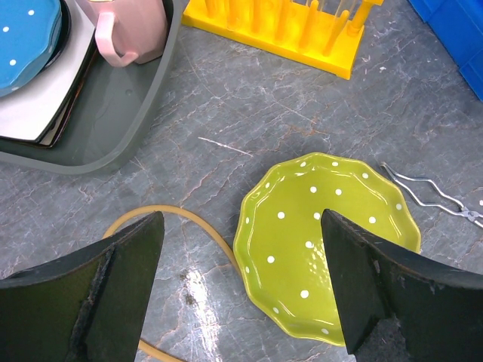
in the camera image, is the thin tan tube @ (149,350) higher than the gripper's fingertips no
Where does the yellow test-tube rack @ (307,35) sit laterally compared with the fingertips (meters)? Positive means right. 0.076
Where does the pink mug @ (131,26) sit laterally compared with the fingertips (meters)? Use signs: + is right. -0.117
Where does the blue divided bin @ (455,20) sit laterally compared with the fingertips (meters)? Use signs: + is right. 0.260
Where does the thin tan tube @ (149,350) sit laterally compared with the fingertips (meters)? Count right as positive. -0.096
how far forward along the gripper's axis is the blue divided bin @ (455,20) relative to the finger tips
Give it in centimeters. 30.2
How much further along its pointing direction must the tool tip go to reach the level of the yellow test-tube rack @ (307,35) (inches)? 11.0
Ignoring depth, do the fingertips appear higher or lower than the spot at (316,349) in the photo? higher
